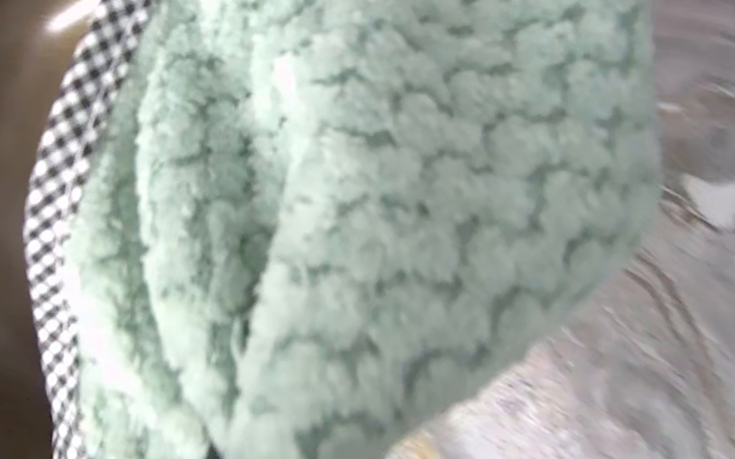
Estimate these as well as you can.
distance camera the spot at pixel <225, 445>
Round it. I'd say 8cm.
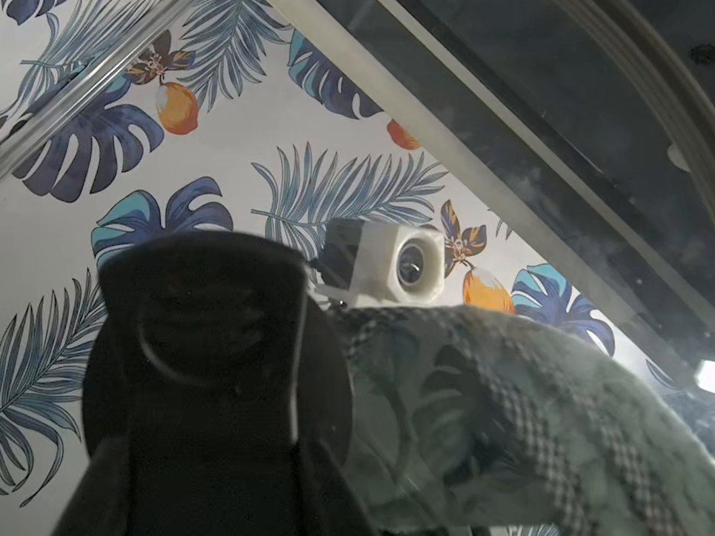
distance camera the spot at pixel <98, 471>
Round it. I'd say 8cm.
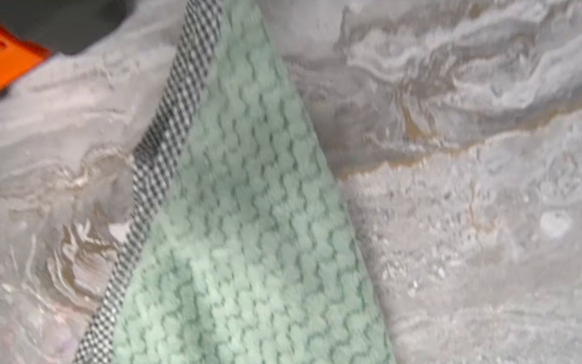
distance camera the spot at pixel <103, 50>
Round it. I'd say 19cm.
